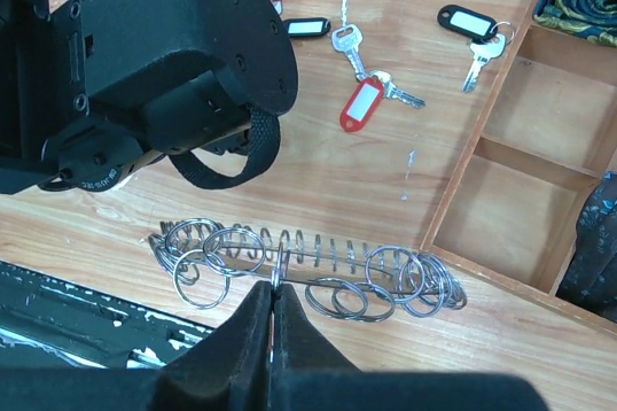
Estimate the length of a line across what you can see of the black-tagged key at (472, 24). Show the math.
True span ≈ 4.8 cm
Opposite edges: (440, 12), (494, 33)
Span in the image = √((494 - 440)² + (33 - 12)²) = 58 px
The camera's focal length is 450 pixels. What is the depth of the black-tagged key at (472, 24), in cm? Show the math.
Distance from the camera = focal length · true span / span in the image = 450 · 4.8 / 58 = 37.2 cm
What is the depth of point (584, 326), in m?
0.324
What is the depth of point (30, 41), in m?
0.178
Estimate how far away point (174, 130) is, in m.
0.185
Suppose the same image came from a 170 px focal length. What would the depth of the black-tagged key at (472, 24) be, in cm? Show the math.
Distance from the camera = focal length · true span / span in the image = 170 · 4.8 / 58 = 14.1 cm
